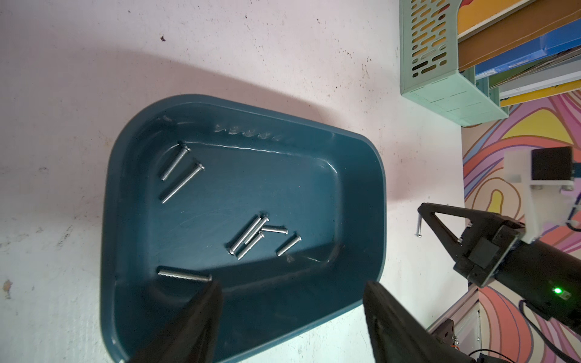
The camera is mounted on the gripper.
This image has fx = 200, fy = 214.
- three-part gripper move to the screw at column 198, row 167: 8.3 centimeters to the left, 1.4 centimeters up, 10.6 centimeters forward
